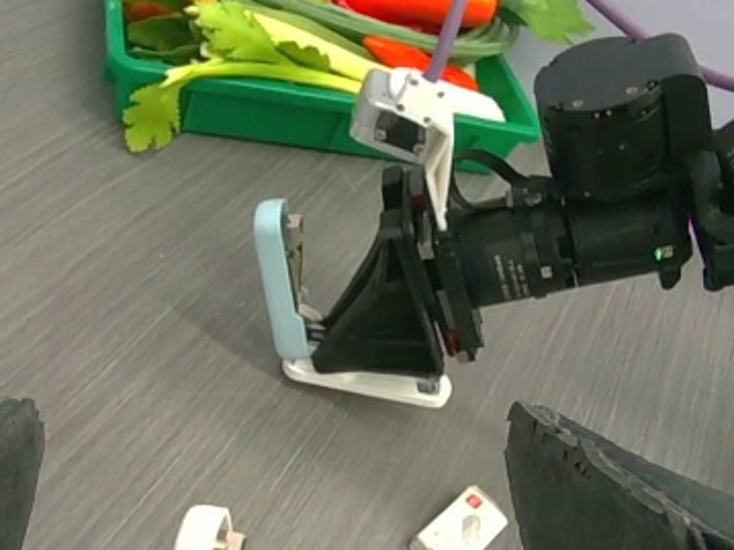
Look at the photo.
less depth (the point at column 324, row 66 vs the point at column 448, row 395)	The point at column 448, row 395
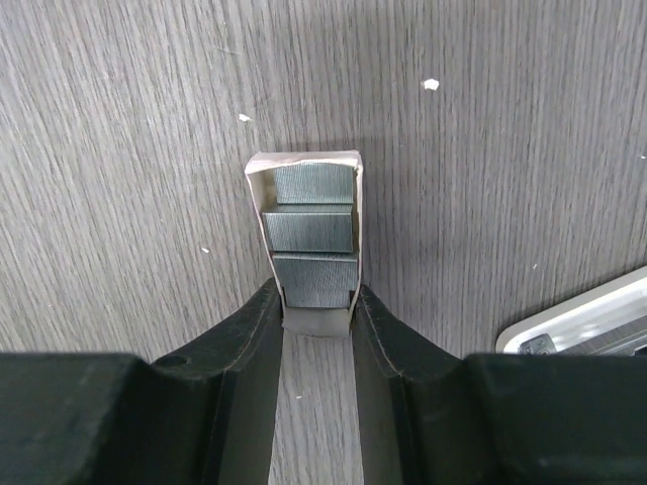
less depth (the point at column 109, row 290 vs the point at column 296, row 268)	The point at column 296, row 268
